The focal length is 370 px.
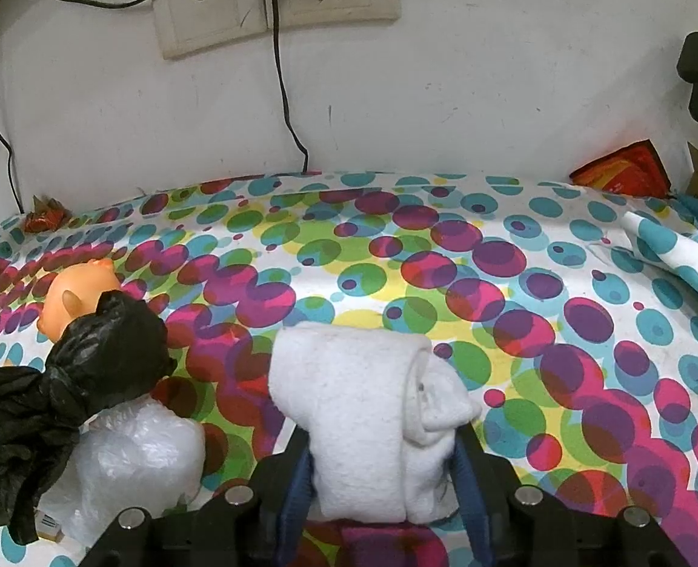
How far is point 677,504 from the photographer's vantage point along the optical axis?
0.259 feet

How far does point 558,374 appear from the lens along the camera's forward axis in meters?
0.133

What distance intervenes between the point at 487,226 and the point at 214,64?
0.725 ft

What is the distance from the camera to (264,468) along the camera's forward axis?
84 mm

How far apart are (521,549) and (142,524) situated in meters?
0.082

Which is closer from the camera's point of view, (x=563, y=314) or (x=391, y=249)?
(x=563, y=314)

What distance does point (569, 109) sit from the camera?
0.691 feet

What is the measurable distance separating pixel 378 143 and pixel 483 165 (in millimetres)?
79

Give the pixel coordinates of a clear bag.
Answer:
(135, 464)

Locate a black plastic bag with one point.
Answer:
[32,391]

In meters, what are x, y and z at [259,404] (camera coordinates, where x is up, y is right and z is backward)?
(-0.048, -0.037, -0.141)

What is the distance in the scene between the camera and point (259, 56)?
220 millimetres

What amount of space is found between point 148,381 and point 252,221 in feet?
0.463

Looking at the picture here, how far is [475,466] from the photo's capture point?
0.270ft

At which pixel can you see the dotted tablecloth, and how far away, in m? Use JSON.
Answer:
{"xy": [541, 331], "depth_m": 0.150}

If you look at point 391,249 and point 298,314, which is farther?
point 391,249

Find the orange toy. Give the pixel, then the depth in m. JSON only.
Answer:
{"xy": [74, 297], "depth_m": 0.129}

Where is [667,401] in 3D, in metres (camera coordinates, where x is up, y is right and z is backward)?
(-0.048, 0.138, -0.112)

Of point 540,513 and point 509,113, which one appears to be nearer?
point 540,513

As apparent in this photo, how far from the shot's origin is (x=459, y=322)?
0.160 m

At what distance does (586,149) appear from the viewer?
22.8cm
